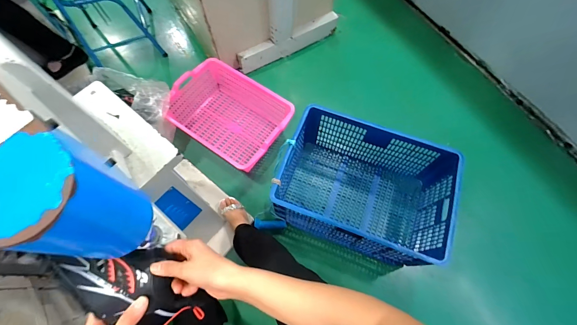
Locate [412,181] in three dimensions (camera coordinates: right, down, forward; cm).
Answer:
(50.7, 7.8, 114.8)

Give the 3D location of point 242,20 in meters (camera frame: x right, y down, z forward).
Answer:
(-0.199, -0.617, 1.221)

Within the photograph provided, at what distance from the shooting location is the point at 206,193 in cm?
116.2

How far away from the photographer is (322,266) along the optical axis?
1.137 metres

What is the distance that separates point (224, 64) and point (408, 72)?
3.159 ft

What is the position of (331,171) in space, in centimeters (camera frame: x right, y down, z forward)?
(19.0, 3.8, 123.2)

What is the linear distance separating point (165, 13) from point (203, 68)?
0.567 m

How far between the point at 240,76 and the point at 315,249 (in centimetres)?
83.1

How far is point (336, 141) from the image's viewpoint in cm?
119.0

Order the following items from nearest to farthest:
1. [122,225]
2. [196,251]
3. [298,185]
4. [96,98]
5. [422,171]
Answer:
[122,225], [196,251], [96,98], [422,171], [298,185]

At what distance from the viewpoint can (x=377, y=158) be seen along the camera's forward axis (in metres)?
1.185

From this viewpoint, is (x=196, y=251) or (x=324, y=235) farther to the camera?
(x=324, y=235)

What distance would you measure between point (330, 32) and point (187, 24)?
73.5cm

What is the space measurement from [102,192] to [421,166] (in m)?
1.052

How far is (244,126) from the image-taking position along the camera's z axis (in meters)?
1.302

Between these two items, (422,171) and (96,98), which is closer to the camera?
(96,98)

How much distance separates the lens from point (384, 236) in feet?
3.716

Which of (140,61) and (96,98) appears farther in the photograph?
(140,61)

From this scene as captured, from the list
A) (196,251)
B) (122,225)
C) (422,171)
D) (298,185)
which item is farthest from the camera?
(298,185)

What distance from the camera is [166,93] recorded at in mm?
1157

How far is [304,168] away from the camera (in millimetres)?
1231

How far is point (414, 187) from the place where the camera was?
1.147m

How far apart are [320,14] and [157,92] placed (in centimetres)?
84.1
